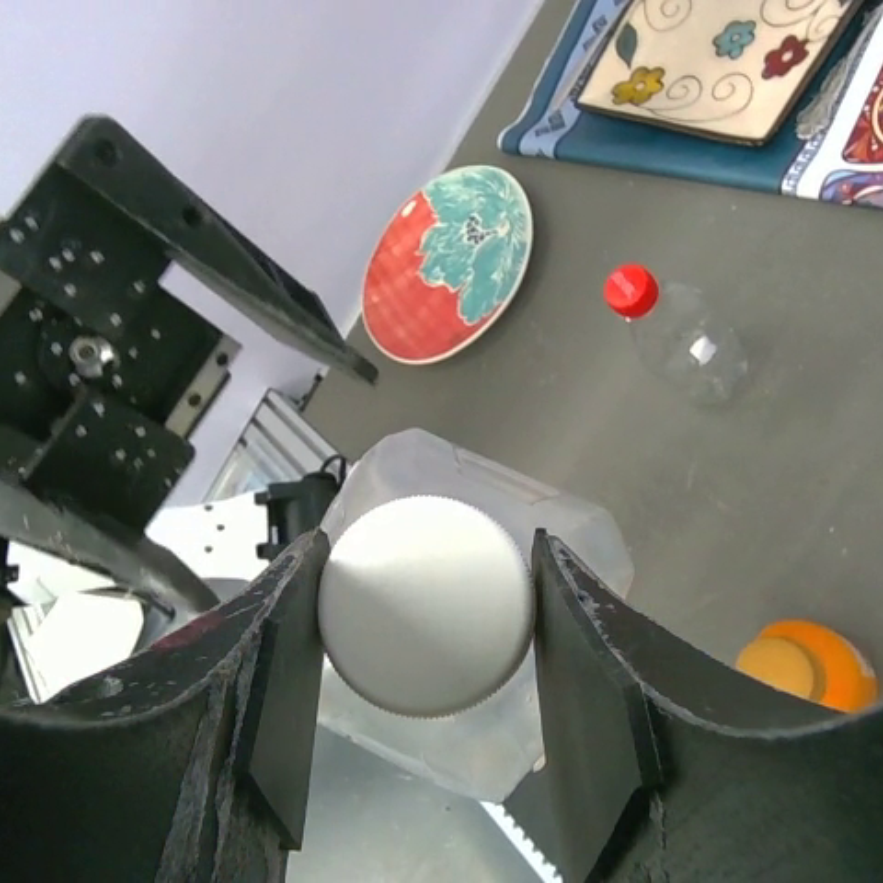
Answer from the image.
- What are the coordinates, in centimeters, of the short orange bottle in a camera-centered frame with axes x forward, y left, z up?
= [35.7, -17.2, -10.5]
